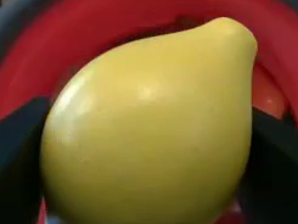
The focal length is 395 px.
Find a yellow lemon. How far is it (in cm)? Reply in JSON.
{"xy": [146, 138], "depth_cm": 7.4}
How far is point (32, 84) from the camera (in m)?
0.216
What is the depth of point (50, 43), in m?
0.210
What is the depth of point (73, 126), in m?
0.080
